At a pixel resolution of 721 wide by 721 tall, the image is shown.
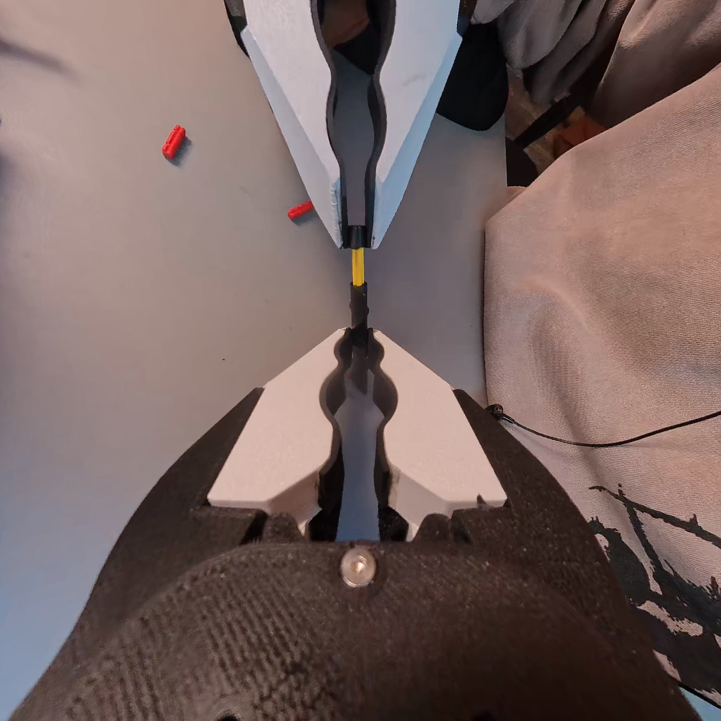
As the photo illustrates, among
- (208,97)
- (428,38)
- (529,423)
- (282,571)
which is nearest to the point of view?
(282,571)

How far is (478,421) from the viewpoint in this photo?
3.32 inches

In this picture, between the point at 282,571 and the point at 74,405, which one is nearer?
the point at 282,571

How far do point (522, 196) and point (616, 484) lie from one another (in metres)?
0.20

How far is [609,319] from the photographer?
18.4 cm

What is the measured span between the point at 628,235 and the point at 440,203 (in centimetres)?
11.6

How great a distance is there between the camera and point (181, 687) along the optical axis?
39 millimetres

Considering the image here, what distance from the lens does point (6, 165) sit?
0.345 ft

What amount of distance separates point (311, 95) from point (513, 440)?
0.375 feet

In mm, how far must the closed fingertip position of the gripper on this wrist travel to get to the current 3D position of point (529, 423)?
136

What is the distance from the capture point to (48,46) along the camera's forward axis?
11.5 cm

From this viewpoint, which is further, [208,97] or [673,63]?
[673,63]

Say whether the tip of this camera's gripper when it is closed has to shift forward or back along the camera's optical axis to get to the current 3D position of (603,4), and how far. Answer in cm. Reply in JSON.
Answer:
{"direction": "forward", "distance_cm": 6.3}

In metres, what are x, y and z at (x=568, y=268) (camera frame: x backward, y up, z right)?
(-0.201, 0.061, 0.138)

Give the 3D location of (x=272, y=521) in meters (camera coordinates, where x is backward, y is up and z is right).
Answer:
(-0.060, -0.032, -0.017)

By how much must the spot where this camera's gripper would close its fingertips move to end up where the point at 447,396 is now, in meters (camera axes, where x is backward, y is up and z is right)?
(0.060, -0.026, 0.027)

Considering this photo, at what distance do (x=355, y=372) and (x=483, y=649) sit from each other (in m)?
0.13

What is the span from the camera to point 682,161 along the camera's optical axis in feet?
0.57

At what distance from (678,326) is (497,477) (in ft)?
0.57

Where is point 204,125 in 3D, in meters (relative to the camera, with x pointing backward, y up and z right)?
(-0.141, 0.109, -0.073)

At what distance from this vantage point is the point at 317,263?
0.16m

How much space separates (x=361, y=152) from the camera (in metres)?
0.19

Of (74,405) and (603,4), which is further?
(603,4)

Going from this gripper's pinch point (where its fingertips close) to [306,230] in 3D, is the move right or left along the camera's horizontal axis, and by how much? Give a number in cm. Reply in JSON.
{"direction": "left", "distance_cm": 2.9}

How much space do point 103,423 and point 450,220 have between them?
23.2cm

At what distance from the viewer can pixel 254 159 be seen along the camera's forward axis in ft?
0.50

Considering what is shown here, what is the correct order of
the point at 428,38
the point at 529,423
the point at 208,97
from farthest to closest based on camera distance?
the point at 529,423 > the point at 208,97 > the point at 428,38
